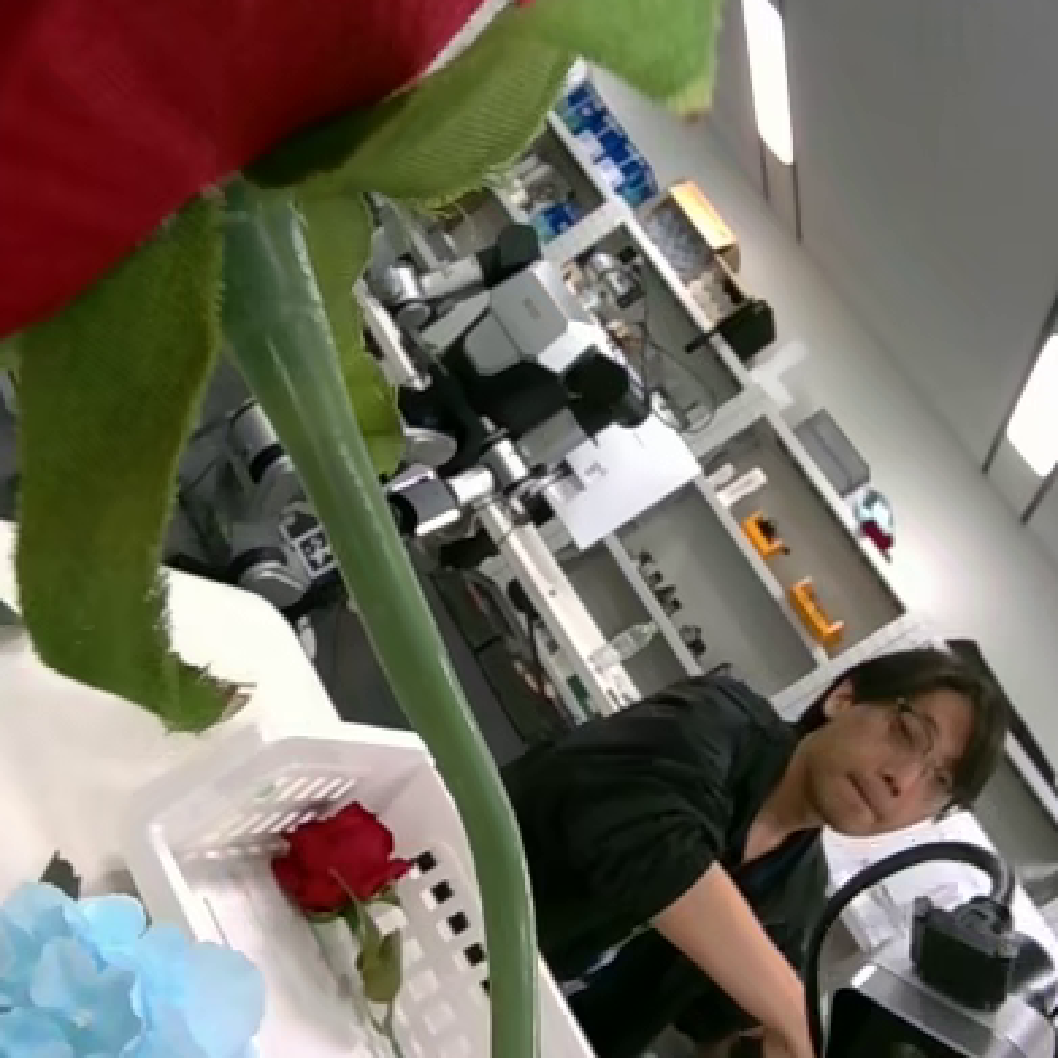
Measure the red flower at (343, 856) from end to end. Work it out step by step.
Real span ≈ 8.4 cm
Opposite edges: (282, 888), (391, 833)
Span in pixels = sqrt((391 - 282)^2 + (888 - 833)^2) = 122 px
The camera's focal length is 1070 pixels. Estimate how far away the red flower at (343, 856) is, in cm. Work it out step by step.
Distance from the camera = focal length * real span / span in pixels = 1070 * 8.4 / 122 = 73.7 cm
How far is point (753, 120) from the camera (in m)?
5.592
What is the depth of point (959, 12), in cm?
343.7
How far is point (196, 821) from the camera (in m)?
0.590
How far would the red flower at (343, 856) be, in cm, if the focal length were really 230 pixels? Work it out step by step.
Distance from the camera = focal length * real span / span in pixels = 230 * 8.4 / 122 = 15.8 cm
